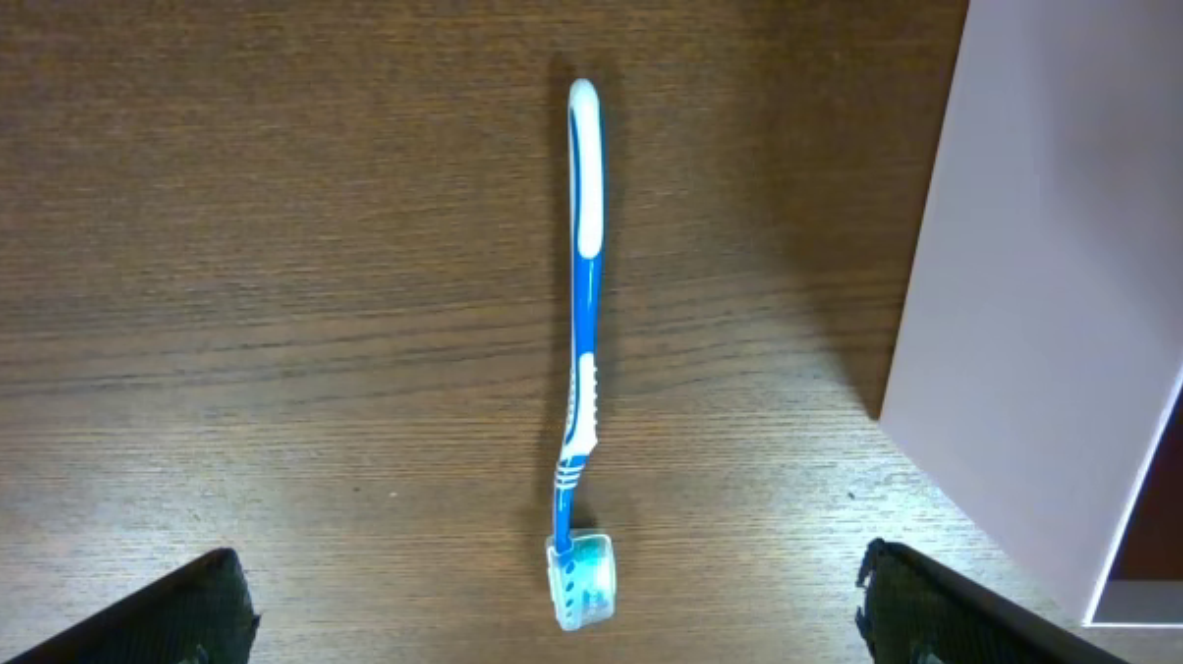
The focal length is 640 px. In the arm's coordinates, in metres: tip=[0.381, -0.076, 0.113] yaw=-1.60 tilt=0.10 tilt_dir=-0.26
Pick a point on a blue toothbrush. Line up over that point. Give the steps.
Blue toothbrush: pixel (582, 549)
Going straight down, the gripper lands at: (553, 326)
Error right in the picture: about 0.011 m
Error up in the picture: about -0.083 m
Picture right, in the arm's axes = (cos(yaw), sin(yaw)) = (cos(-1.60), sin(-1.60)) = (-0.029, -1.000)
Picture up, in the arm's axes = (-sin(yaw), cos(yaw)) = (1.000, -0.029)
Move = error right * picture right + error up * picture up = 0.011 * (-0.029, -1.000) + (-0.083) * (1.000, -0.029) = (-0.083, -0.009) m
Goal = tip + move = (0.381, -0.076) + (-0.083, -0.009) = (0.298, -0.085) m
Distance to move = sqrt((-0.083)^2 + (-0.009)^2) = 0.083 m
Lined up before the move (within 0.02 m)? 0.083 >= 0.02, so no
